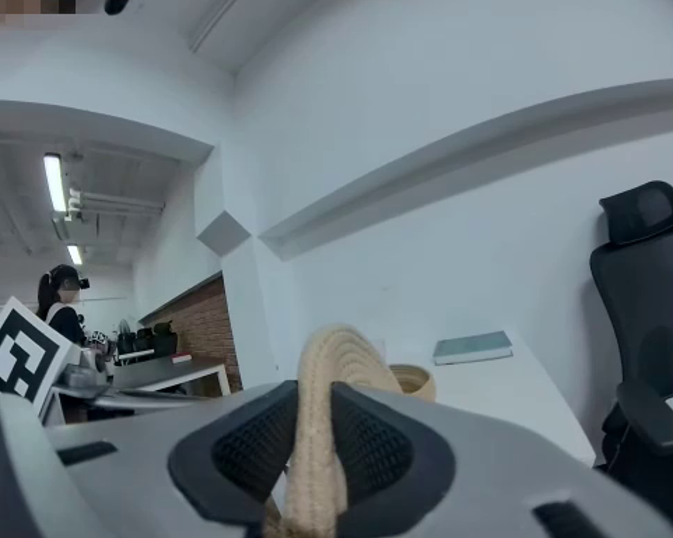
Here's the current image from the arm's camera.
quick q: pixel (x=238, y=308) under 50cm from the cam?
No.
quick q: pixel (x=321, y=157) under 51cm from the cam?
No.
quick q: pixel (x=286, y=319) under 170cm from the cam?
Yes.
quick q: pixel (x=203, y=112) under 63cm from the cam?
No.
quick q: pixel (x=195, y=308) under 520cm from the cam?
Yes.
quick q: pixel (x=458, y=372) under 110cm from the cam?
Yes.
